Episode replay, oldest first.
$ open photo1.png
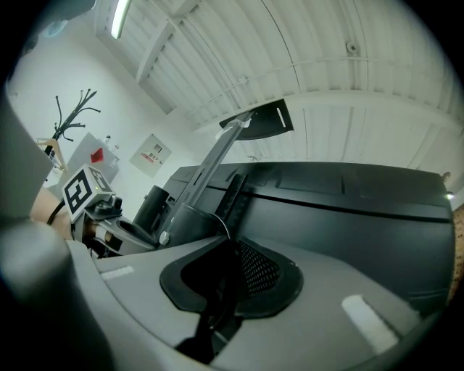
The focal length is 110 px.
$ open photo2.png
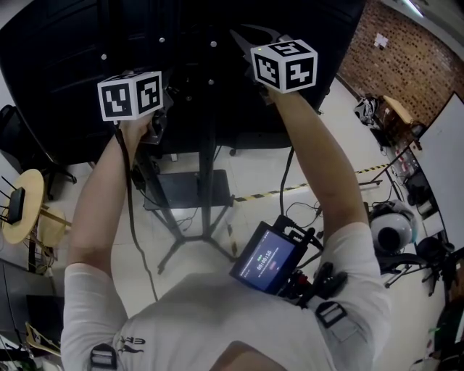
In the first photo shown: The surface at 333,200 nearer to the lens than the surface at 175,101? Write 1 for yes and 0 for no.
1
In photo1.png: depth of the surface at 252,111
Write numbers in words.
two hundred eighty-four millimetres
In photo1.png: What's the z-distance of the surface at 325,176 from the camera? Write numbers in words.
one hundred seventy-seven millimetres
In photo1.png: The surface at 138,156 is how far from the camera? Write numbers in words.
one thousand three hundred forty-eight millimetres
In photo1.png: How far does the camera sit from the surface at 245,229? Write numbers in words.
one hundred ninety millimetres
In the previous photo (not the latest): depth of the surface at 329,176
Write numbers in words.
one hundred seventy-two millimetres
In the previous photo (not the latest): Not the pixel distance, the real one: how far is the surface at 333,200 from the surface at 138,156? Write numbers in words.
two thousand seventy-five millimetres
